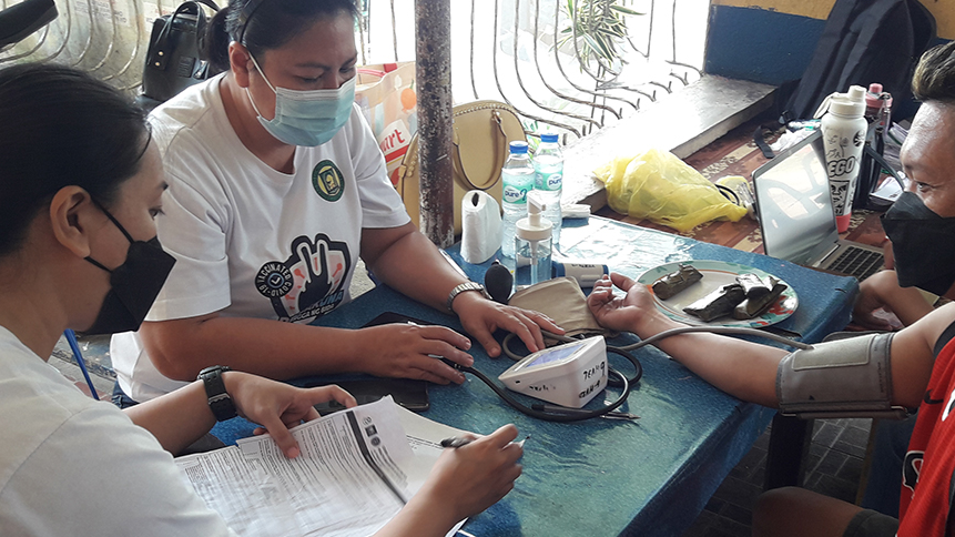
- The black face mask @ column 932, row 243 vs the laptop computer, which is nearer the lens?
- the black face mask
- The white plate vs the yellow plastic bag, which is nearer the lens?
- the white plate
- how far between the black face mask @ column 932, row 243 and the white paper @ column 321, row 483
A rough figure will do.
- approx. 2 ft
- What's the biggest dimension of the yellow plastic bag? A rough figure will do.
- approx. 1 ft
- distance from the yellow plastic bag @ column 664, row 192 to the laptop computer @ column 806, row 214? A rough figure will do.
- approx. 1 ft
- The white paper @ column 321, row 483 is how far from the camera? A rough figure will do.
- approx. 4 ft
